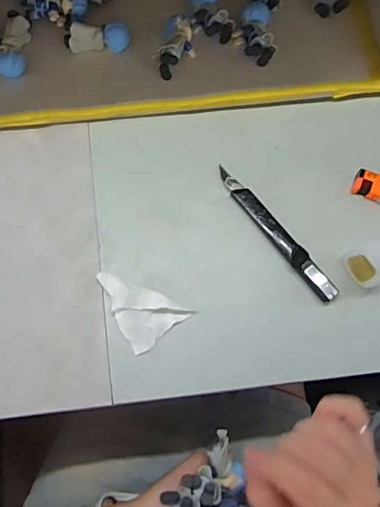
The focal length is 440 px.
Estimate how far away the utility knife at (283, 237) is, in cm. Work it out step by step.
Opposite edges: (219, 166), (334, 299)
Real span across the view ≈ 15.1 cm
Span in pixels = √((334 - 219)² + (299 - 166)²) = 176 px
Distance = focal length · real span / span in pixels = 440 · 15.1 / 176 = 37.8 cm
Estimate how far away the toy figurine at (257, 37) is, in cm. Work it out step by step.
Opposite edges: (252, 0), (263, 66)
Real span across the view ≈ 6.4 cm
Span in pixels = √((263 - 252)² + (66 - 0)²) = 67 px
Distance = focal length · real span / span in pixels = 440 · 6.4 / 67 = 42.0 cm
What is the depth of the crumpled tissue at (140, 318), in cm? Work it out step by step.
Opposite edges: (97, 273), (155, 344)
Real span across the view ≈ 7.6 cm
Span in pixels = √((155 - 97)² + (344 - 273)²) = 92 px
Distance = focal length · real span / span in pixels = 440 · 7.6 / 92 = 36.3 cm
